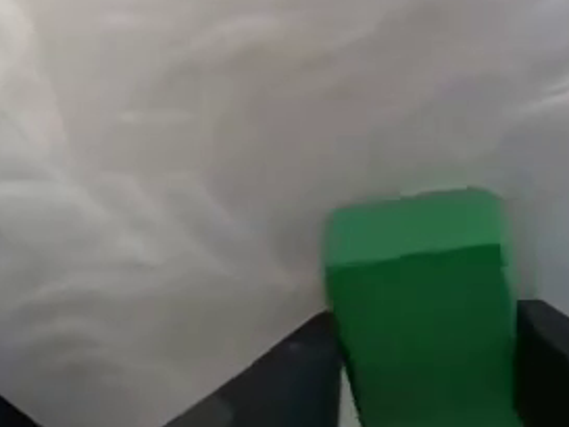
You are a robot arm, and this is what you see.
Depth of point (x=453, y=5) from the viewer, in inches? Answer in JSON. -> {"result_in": 3.2}
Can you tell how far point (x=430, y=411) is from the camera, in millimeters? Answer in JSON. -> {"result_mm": 98}
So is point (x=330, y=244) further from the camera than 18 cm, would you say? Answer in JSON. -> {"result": false}
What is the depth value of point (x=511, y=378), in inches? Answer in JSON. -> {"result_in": 3.7}
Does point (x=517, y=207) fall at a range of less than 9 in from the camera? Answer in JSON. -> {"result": true}
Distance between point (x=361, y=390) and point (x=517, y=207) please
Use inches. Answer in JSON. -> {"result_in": 1.4}
